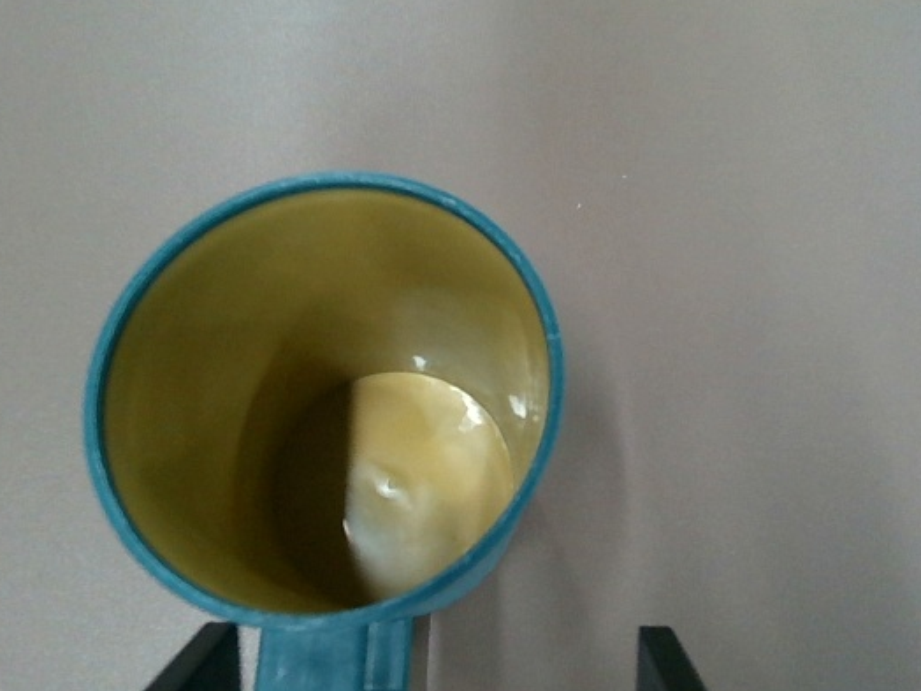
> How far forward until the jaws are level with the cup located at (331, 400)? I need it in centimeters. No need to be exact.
5 cm.
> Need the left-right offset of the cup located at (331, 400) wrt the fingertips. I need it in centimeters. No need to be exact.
4 cm to the left.
